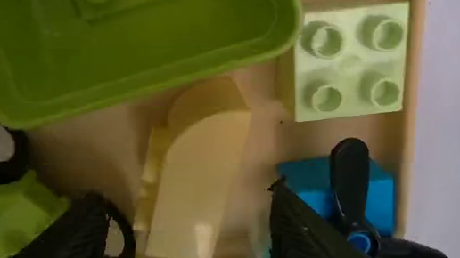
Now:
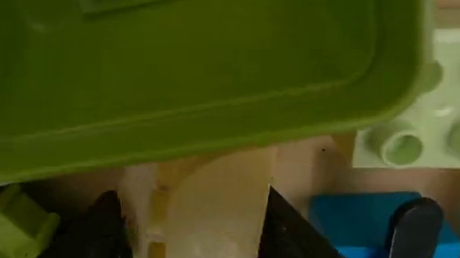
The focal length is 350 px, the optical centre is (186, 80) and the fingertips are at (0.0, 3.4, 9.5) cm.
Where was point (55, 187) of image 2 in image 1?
[62, 176]
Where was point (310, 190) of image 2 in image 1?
[275, 158]
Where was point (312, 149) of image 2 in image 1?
[272, 122]
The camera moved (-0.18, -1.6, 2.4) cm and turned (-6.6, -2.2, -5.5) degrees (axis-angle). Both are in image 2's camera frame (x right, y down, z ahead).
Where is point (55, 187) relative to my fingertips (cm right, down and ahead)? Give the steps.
In image 1: (62, 176)
Lens distortion: small
With the camera's turn undone = (62, 176) rotated by (6.6, 2.2, 5.5) degrees = (73, 122)
Parallax in y = 122 - 187 = -65 px
Pixels from centre = 122 - 80 = 42 px
Depth = (focal length * move down - pixels from centre * move ahead) / parallax = (350 * (-1.6) - 42 * 2.4) / (-65) = (-560 - 100.8) / (-65) = -660.8 / (-65) = 10.2 cm
Right of the camera = (x - centre x) * depth / focal length = (55 - 186) * 10.2 / 350 = -3.8 cm
Down from the camera = (y - centre y) * depth / focal length = (187 - 80) * 10.2 / 350 = 3.1 cm
Offset = (right, down, depth) - fingertips = (-3.8, 3.1, 10.2) - (0.0, 3.4, 9.5) = (-3.8, -0.3, 0.7) cm
Between the fingers? maybe
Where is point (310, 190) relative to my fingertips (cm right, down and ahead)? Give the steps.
In image 1: (275, 158)
Lens distortion: small
With the camera's turn undone = (275, 158) rotated by (6.6, 2.2, 5.5) degrees = (282, 126)
Parallax in y = 126 - 190 = -64 px
Pixels from centre = 126 - 80 = 46 px
Depth = (focal length * move down - pixels from centre * move ahead) / parallax = (350 * (-1.6) - 46 * 2.4) / (-64) = (-560 - 110.4) / (-64) = -670.4 / (-64) = 10.5 cm
Right of the camera = (x - centre x) * depth / focal length = (310 - 186) * 10.5 / 350 = 3.7 cm
Down from the camera = (y - centre y) * depth / focal length = (190 - 80) * 10.5 / 350 = 3.3 cm
Offset = (right, down, depth) - fingertips = (3.7, 3.3, 10.5) - (0.0, 3.4, 9.5) = (3.7, -0.1, 1.0) cm
Between the fingers? maybe
